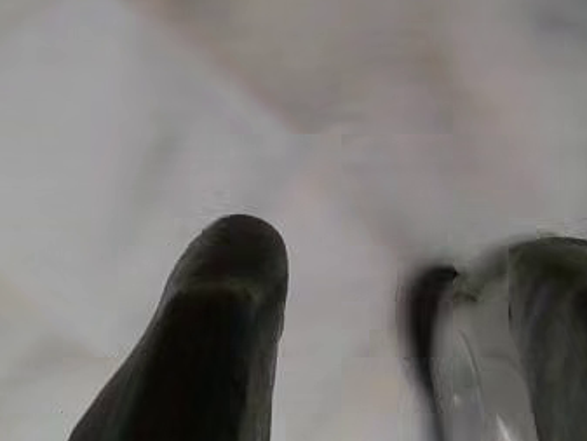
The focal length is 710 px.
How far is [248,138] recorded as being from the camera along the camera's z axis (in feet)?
1.978

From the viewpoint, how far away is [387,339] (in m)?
0.568

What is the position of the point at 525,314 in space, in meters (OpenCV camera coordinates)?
(0.031, 0.013, 0.092)

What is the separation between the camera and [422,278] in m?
0.568

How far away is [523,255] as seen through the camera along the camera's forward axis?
10.0 cm

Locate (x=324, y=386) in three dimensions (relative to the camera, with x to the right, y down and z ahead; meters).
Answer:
(0.026, 0.135, 0.576)

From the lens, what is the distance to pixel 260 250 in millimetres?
91

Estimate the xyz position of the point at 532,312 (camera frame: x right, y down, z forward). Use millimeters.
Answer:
(31, 12, 89)

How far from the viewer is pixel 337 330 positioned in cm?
57.6

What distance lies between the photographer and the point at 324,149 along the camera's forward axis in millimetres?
591

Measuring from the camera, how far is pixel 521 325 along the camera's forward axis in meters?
0.094

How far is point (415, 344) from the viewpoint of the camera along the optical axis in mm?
565
